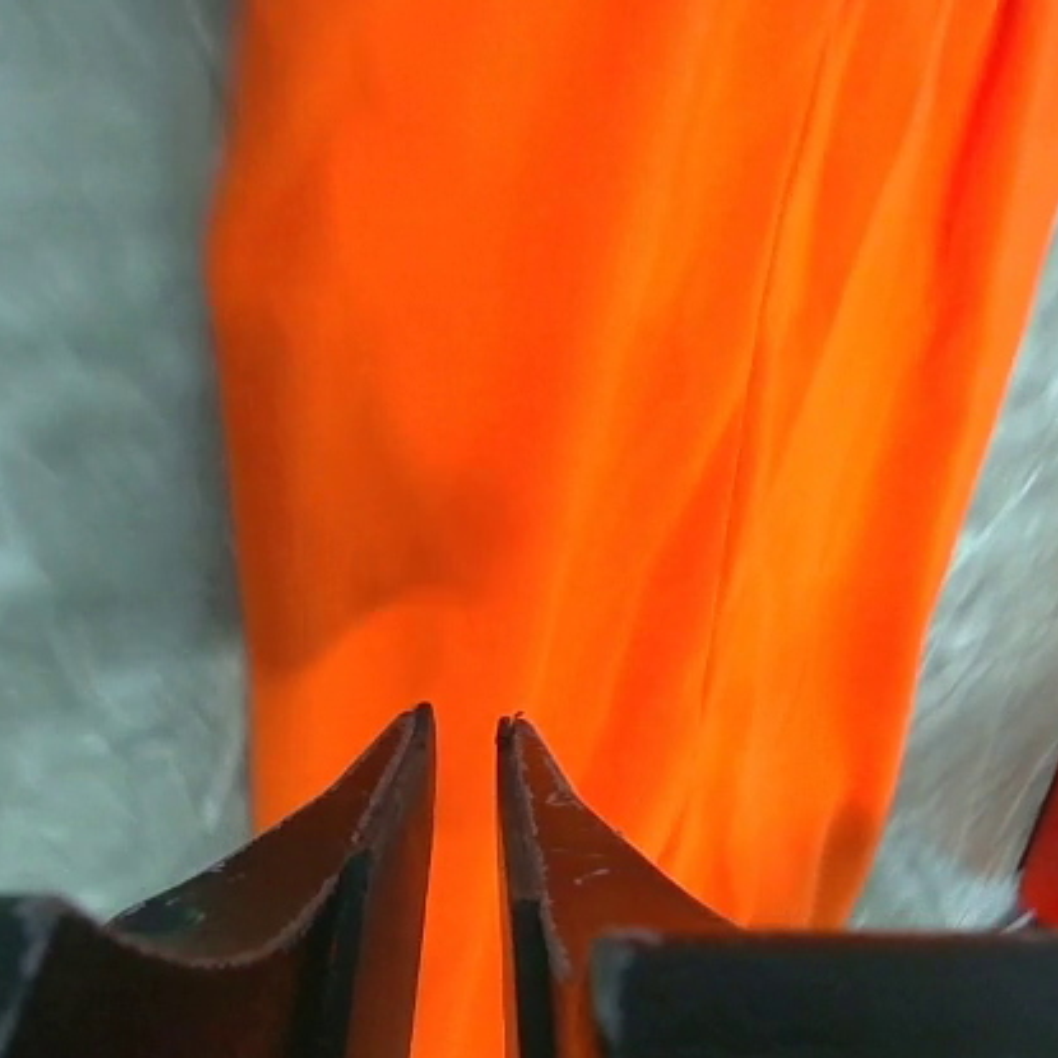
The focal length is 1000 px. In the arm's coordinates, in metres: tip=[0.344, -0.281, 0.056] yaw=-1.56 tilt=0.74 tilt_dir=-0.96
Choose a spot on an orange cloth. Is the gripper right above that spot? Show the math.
Orange cloth: pixel (623, 304)
Spot straight below the gripper: (366, 655)
Gap right in the image ≈ 0.046 m
Gap up in the image ≈ 0.055 m
Image right, in the arm's axes = (cos(yaw), sin(yaw)) = (cos(-1.56), sin(-1.56)) = (0.011, -1.000)
Image up, in the arm's axes = (-sin(yaw), cos(yaw)) = (1.000, 0.011)
Move = gap right · image right + gap up · image up = 0.046 · (0.011, -1.000) + 0.055 · (1.000, 0.011) = (0.056, -0.045) m
Target = tip + move = (0.344, -0.281) + (0.056, -0.045) = (0.400, -0.326) m
Distance to move = √(0.056² + (-0.045)²) = 0.072 m
Lined up (within 0.02 m)? 0.072 ≥ 0.02, so no
